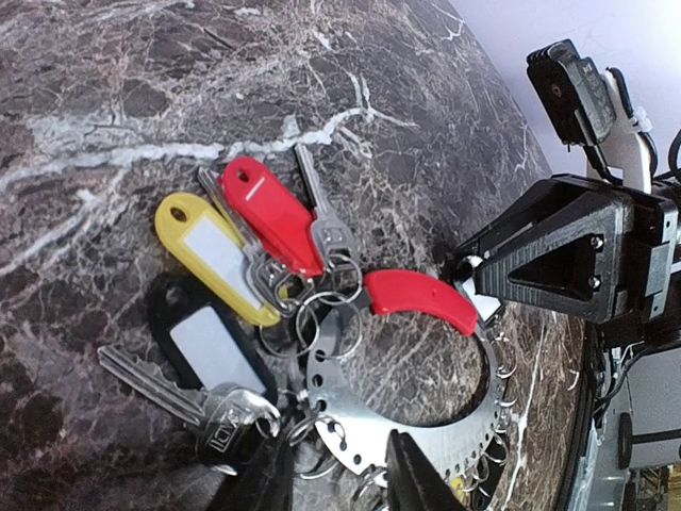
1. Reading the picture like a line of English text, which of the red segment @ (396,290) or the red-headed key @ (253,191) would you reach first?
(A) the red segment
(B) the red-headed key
B
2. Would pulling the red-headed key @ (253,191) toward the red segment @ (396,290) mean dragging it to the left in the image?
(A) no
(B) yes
A
